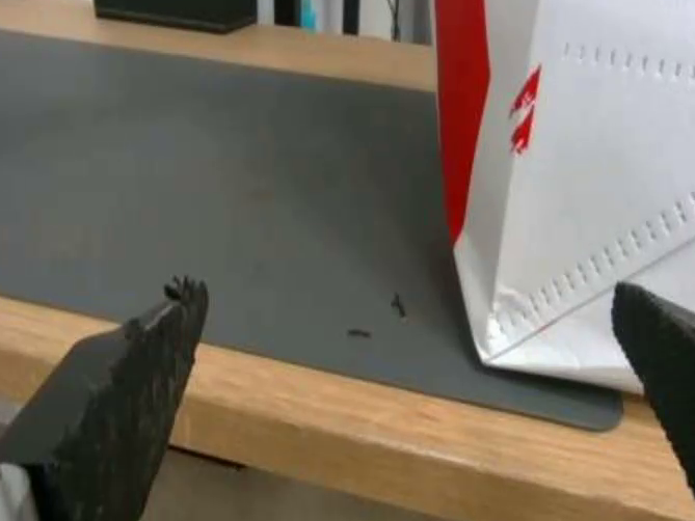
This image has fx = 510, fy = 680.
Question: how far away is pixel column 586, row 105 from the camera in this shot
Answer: 7.8 inches

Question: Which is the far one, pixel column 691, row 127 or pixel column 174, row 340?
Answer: Pixel column 691, row 127

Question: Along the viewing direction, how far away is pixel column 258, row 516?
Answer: 46.8 inches

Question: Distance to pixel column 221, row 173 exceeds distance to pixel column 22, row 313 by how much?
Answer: 4.7 inches

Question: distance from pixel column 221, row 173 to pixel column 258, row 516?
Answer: 37.3 inches

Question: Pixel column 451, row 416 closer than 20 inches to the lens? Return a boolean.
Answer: True

